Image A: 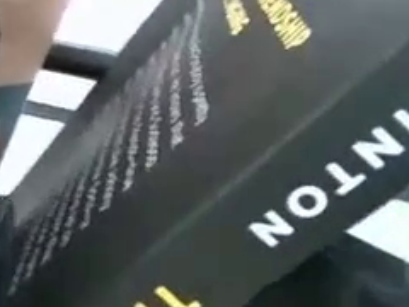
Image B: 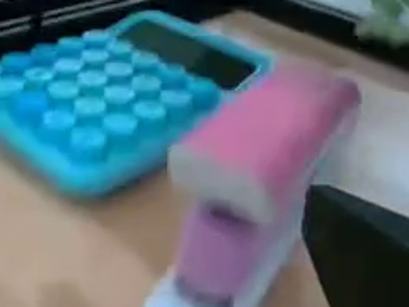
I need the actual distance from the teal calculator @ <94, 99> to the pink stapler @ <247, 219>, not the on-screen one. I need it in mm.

126

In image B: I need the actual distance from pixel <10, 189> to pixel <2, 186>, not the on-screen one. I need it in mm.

5

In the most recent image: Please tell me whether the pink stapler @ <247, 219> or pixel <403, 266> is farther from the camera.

pink stapler @ <247, 219>

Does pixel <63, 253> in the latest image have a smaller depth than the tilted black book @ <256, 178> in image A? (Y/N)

N

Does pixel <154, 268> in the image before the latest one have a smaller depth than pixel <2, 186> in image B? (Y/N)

Y

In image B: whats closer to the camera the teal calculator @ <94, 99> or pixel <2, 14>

teal calculator @ <94, 99>

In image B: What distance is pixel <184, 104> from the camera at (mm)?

270

